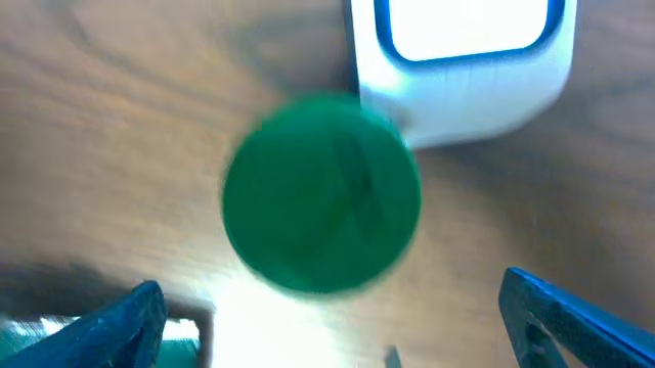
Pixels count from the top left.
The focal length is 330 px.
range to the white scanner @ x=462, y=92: 13.0 centimeters
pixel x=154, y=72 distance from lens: 19.1 centimeters
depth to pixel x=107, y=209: 18.8 centimeters
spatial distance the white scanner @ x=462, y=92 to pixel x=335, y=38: 9.3 centimeters
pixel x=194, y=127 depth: 19.0 centimeters
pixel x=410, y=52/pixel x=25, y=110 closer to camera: pixel x=410, y=52
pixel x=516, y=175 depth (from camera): 19.2 centimeters
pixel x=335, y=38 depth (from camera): 19.3 centimeters
